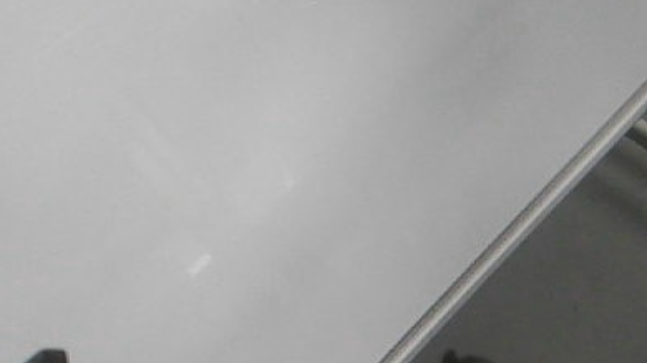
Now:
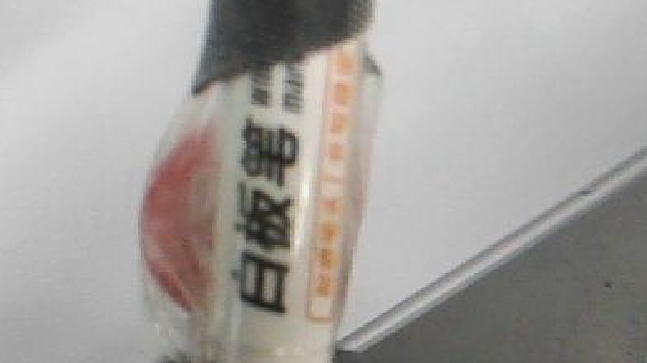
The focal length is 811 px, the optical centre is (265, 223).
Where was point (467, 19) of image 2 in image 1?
[180, 269]
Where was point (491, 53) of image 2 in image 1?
[214, 294]
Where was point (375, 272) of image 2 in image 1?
out of view
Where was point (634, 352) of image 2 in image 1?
out of view
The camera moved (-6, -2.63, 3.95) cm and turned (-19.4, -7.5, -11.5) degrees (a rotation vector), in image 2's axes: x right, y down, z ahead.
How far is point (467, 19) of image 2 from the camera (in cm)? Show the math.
In image 1: (180, 269)
Lens distortion: small
With the camera's turn undone = (180, 269) rotated by (19.4, 7.5, 11.5) degrees = (306, -18)
Parallax in x = 306 - 467 = -161 px
Pixels from centre = 306 - 265 = 41 px
Depth = (focal length * move right - pixels from centre * move ahead) / parallax = (811 * (-6) - 41 * 3.95) / (-161) = (-4866 - 161.95) / (-161) = -5027.95 / (-161) = 31.2 cm
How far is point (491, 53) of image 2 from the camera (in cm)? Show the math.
In image 1: (214, 294)
Lens distortion: small
With the camera's turn undone = (214, 294) rotated by (19.4, 7.5, 11.5) degrees = (336, 15)
Parallax in x = 336 - 491 = -155 px
Pixels from centre = 336 - 265 = 71 px
Depth = (focal length * move right - pixels from centre * move ahead) / parallax = (811 * (-6) - 71 * 3.95) / (-155) = (-4866 - 280.45) / (-155) = -5146.45 / (-155) = 33.2 cm
